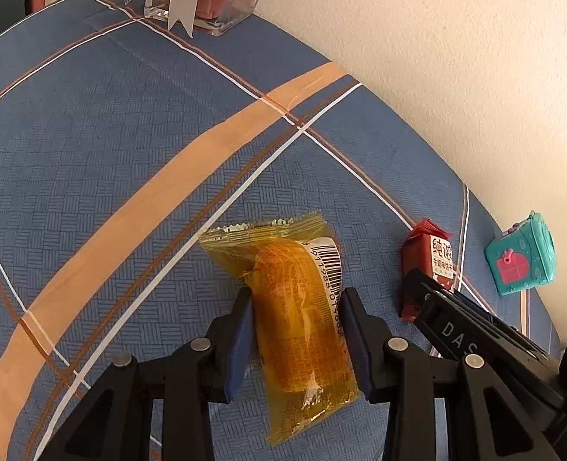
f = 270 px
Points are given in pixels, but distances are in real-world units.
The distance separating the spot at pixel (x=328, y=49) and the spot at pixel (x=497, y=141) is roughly 10.7 inches.
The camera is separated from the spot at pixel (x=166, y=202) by 5.5 inches.
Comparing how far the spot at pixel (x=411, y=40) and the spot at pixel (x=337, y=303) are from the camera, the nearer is the spot at pixel (x=337, y=303).
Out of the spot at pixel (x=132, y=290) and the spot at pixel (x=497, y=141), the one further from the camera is the spot at pixel (x=497, y=141).
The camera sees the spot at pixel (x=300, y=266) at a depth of 4.2 inches.
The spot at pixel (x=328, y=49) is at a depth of 11.7 inches.
